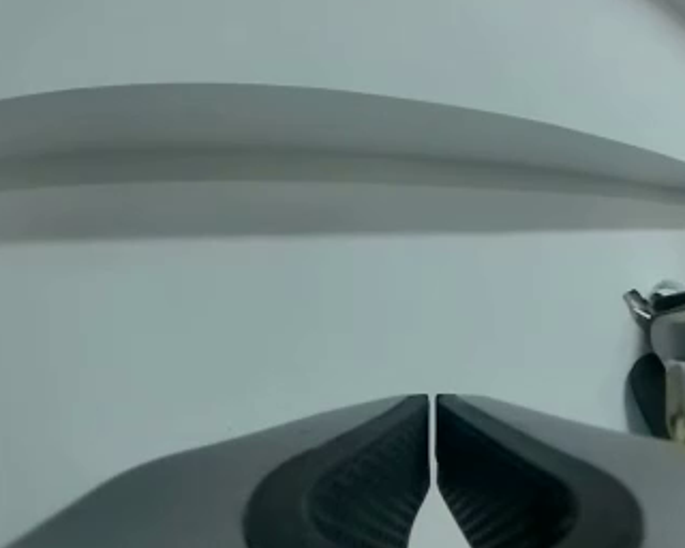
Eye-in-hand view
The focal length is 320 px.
Query: Distance of the point at x=369, y=35 from the lens in cm? No need to be exact.
Result: approx. 43 cm
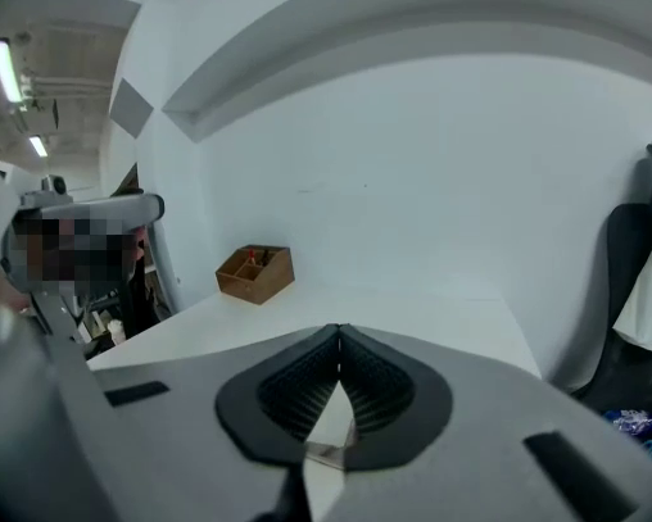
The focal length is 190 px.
Query: Distance of the point at x=465, y=143 from the lens in cm? No need to be exact.
Result: approx. 29 cm
